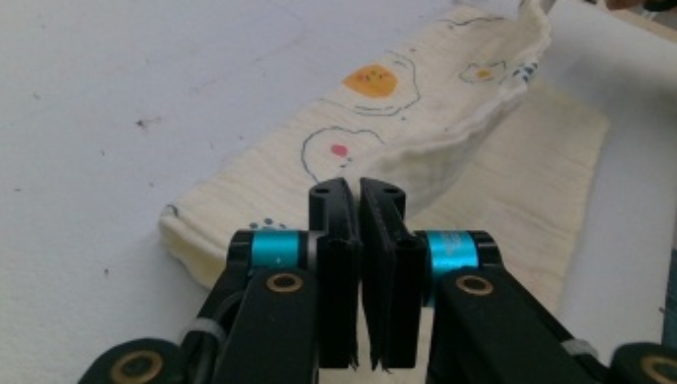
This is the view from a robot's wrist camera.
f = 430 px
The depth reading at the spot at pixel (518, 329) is 6.2 centimeters.
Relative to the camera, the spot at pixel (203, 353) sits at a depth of 6.1 centimeters.
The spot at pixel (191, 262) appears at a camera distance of 16.3 centimeters.
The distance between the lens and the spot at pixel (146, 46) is 26.3 centimeters.
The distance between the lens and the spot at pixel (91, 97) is 22.1 centimeters.
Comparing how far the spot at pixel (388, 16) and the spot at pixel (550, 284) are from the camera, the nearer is the spot at pixel (550, 284).
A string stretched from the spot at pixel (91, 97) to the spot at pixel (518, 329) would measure 23.6 centimeters.
